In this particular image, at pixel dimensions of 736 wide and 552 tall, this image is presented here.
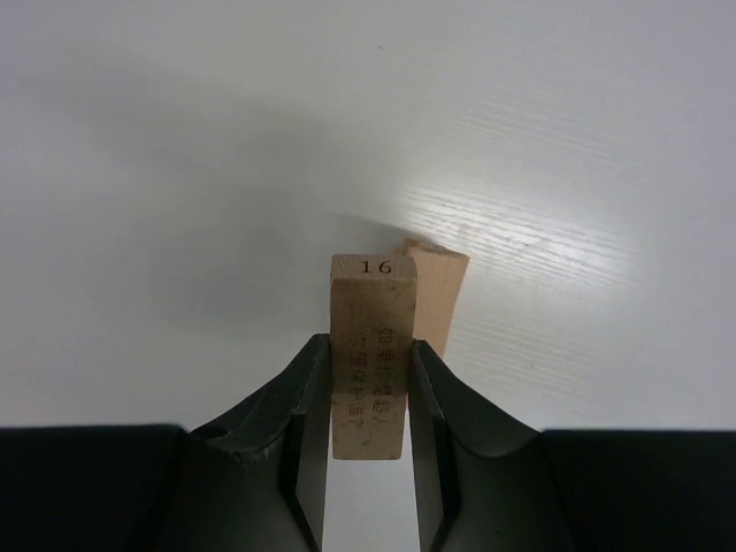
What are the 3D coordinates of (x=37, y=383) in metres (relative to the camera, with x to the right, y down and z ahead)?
(-0.228, 0.069, 0.301)

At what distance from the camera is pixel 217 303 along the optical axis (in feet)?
0.956

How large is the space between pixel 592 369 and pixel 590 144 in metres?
0.146

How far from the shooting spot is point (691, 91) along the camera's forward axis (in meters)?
0.268

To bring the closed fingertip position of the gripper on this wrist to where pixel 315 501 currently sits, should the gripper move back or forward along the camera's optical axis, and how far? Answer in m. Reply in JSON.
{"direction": "back", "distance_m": 0.054}

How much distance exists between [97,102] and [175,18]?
6.9cm

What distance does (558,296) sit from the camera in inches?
11.48

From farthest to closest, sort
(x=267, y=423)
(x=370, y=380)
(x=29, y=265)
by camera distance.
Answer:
(x=29, y=265), (x=370, y=380), (x=267, y=423)

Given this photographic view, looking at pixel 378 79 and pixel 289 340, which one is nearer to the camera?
pixel 378 79

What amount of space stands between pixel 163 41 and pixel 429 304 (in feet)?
0.715

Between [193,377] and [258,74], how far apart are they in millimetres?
197

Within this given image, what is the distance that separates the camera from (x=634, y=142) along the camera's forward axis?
27.4 centimetres

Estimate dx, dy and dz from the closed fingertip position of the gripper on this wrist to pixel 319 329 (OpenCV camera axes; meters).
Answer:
(-0.034, 0.010, 0.146)

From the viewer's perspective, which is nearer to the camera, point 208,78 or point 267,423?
point 267,423

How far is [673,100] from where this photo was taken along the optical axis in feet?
0.883

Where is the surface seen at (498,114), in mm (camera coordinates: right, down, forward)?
(73, -100, 271)

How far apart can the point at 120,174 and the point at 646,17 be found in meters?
0.328

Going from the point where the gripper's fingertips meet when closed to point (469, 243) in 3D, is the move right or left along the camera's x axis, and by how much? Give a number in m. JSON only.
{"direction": "right", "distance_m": 0.062}

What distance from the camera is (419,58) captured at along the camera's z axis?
265mm

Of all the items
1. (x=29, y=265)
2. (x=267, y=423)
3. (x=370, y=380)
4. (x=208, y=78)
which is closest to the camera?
(x=267, y=423)

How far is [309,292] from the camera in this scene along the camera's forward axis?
11.44 inches

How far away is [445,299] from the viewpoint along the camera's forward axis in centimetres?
21.8

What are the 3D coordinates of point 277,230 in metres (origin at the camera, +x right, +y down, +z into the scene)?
(-0.062, -0.032, 0.283)

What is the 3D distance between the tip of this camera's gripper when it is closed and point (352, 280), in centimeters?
3.5

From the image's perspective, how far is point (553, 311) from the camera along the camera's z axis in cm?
29.3

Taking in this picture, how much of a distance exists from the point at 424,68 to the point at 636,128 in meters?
0.134

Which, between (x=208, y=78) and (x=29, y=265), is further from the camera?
(x=29, y=265)
